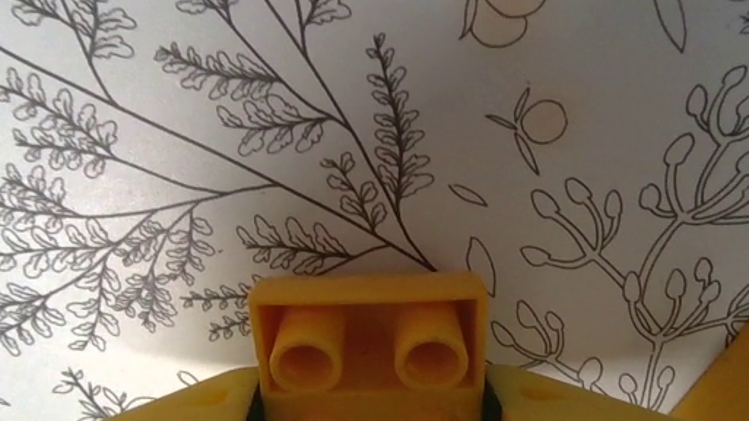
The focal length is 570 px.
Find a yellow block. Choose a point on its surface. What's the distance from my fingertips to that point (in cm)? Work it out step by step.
Where the fingertips would meet: at (373, 393), depth ≈ 9.3 cm
Yellow block: at (373, 363), depth ≈ 8.3 cm
Ahead = object depth − fingertip depth = 8.3 − 9.3 = -1.0 cm
Right of the fingertips ≈ 0.0 cm
Down from the fingertips ≈ -0.8 cm
Distance = √(ahead² + right² + down²) = √((-1.0)² + 0.0² + (-0.8)²) = 1.3 cm
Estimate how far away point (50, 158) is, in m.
0.088
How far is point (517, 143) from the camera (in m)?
0.086
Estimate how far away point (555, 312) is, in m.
0.096
